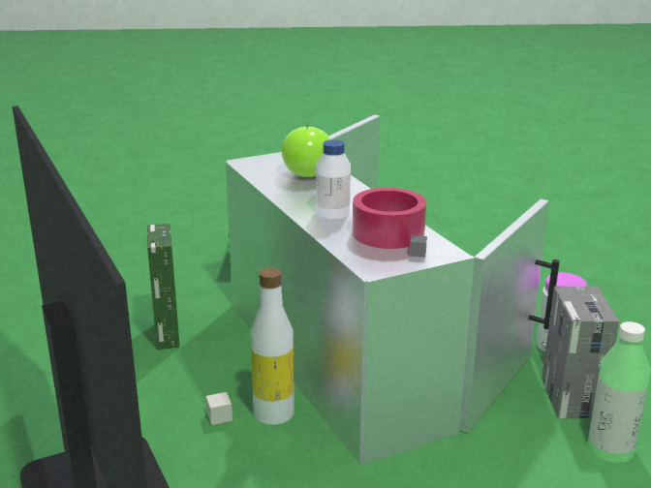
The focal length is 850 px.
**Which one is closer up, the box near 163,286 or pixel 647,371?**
pixel 647,371

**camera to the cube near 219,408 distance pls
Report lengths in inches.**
47.7

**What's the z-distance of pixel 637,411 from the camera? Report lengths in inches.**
44.1

